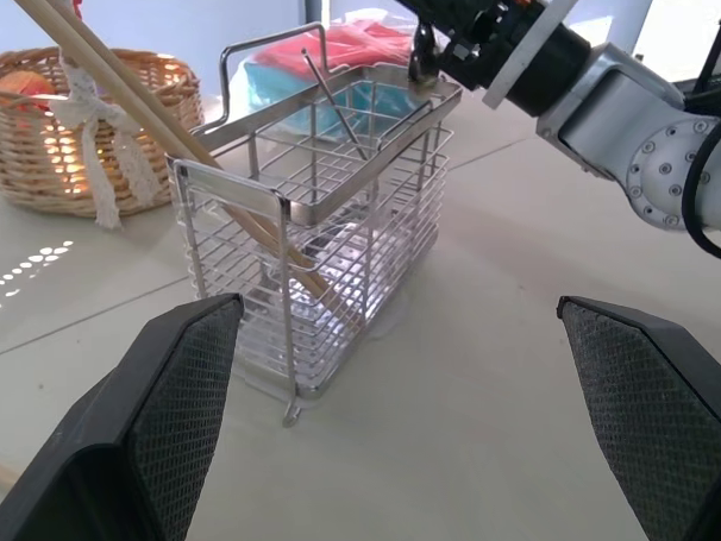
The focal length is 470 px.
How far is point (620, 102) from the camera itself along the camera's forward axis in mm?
239

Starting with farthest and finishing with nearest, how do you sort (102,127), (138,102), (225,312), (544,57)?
(102,127) → (544,57) → (138,102) → (225,312)

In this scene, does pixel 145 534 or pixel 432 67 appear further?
pixel 432 67

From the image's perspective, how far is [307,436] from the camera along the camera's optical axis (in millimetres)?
258

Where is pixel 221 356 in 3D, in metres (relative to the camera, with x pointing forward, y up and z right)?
(0.089, -0.016, -0.026)

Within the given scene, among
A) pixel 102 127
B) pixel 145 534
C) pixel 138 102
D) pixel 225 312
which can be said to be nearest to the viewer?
pixel 145 534

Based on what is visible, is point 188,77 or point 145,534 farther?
point 188,77

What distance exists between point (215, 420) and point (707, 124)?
10.13 inches

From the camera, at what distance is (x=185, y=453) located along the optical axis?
70 millimetres

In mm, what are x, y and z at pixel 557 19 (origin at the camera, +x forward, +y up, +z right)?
(231, 124, 97)

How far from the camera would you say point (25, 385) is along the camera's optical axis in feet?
0.89

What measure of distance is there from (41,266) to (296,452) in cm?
26.1

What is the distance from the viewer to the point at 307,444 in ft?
0.83

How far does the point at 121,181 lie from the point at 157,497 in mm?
391

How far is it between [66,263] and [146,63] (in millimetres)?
249

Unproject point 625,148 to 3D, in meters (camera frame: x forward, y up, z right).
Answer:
(0.246, 0.065, 0.139)

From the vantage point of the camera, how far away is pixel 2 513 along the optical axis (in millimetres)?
51

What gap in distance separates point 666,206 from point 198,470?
0.26 m

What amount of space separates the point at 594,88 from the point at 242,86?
49.5cm

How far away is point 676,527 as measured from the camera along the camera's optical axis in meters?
0.07

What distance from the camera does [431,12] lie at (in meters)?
0.25

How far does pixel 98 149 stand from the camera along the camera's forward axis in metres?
0.38

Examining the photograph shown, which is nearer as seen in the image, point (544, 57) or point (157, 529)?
point (157, 529)
